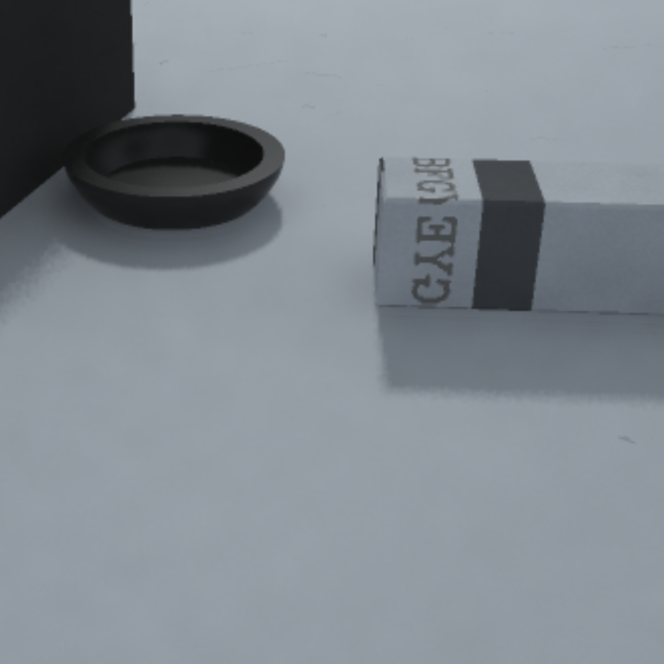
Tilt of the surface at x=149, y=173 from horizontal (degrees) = 0°
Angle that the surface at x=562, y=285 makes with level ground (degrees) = 90°
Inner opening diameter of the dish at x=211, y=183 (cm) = 4 centimeters
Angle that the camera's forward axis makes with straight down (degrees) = 61°
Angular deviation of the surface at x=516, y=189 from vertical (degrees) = 90°
